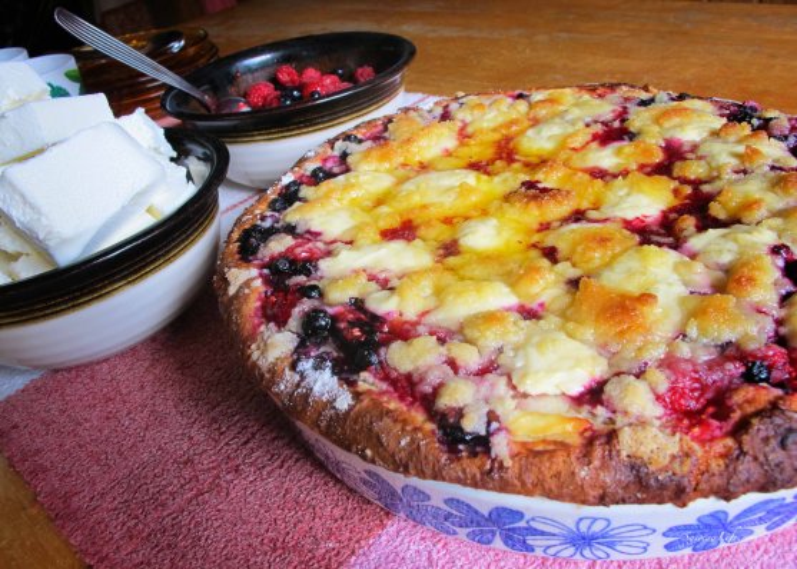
Question: Estimate the distance that separates the metal spoon located at (142, 62) and the white plate with blue floral pattern located at (561, 519). Tell me briefly.
Answer: 40.9 centimeters

Question: How long is the brown ceramic bowl located at (305, 117)? Tell me briefly.
Answer: It comes to about 14.9 centimeters.

Question: Which is nearer in depth, the metal spoon located at (142, 62) or the white plate with blue floral pattern located at (561, 519)? Tell me briefly.
Answer: Going with the white plate with blue floral pattern.

Question: What is the depth value of the block of cream located at (163, 155)? Tell me briefly.
Answer: It's about 59.4 centimeters away.

